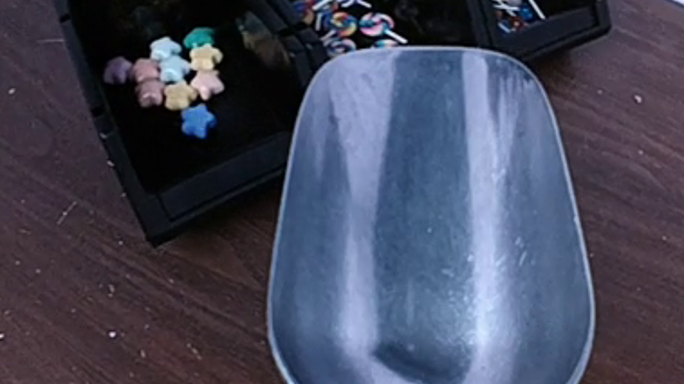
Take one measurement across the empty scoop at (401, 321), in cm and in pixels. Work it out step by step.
Physical size ≈ 5.8 cm
Endpoints: (269, 321), (592, 321)
Size in pixels = 592 − 269 = 323 px
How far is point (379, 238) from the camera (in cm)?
13.5
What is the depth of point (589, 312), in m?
0.106
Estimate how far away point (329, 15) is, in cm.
42.4
